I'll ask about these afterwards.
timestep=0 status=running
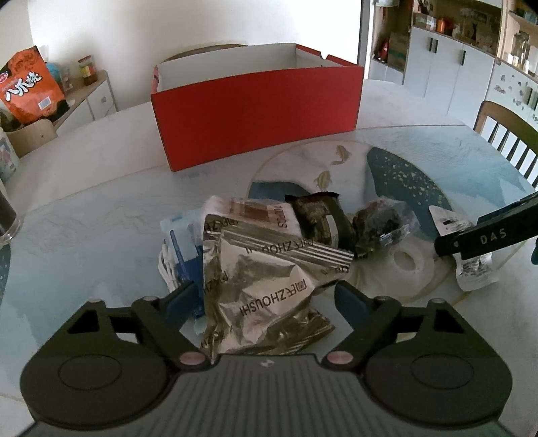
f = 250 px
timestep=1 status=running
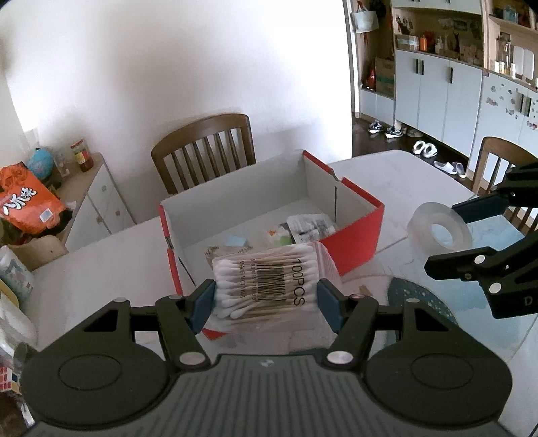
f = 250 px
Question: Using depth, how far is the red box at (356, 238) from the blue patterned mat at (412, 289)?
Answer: That's roughly 5.0 inches.

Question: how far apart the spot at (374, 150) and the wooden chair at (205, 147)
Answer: Just about 69.9 inches.

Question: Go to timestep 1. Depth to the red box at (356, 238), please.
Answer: 12.4 inches.

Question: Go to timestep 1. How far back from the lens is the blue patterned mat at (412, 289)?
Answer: The depth is 12.7 inches.

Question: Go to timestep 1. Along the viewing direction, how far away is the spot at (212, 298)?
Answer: 5.4 inches.

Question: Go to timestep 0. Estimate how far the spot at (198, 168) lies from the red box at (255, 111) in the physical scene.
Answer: It comes to 4.0 inches.

